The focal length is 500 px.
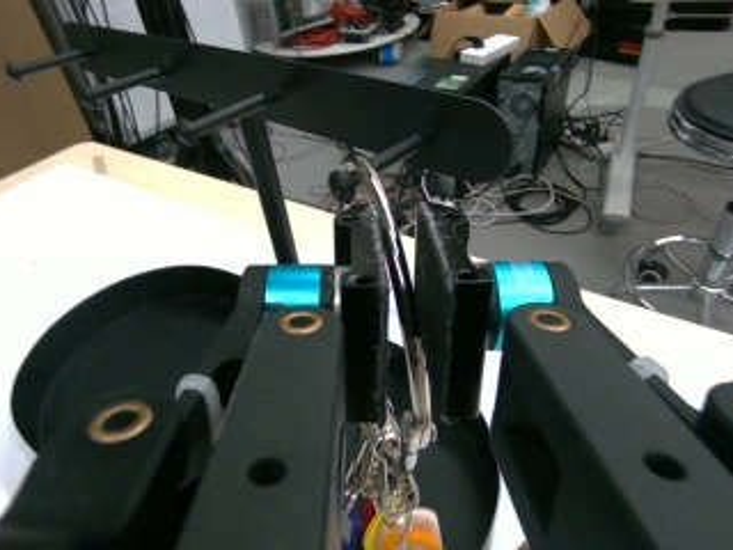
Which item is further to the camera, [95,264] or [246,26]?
[246,26]

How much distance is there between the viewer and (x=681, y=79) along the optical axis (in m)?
1.45

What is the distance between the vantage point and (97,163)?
603mm

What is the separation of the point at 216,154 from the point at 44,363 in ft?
3.95

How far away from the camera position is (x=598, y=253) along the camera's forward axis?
4.549 feet

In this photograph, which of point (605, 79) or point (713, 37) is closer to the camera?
point (713, 37)

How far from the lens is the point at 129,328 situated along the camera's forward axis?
1.155 ft

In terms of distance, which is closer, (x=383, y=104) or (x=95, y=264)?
(x=383, y=104)

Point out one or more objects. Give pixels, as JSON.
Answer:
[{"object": "thin wire key ring", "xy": [388, 246]}]

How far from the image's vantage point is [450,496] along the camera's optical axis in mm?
244

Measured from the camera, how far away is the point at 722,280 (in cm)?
103.1

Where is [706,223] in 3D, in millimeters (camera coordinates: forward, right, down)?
(1438, 976, -148)

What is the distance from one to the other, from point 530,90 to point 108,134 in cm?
152.9

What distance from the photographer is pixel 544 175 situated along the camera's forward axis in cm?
171.8

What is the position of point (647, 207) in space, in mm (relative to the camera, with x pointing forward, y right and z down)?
(1523, 853, -206)

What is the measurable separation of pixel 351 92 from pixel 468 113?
0.139ft

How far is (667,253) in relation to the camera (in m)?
1.28

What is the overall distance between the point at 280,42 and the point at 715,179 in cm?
222.1
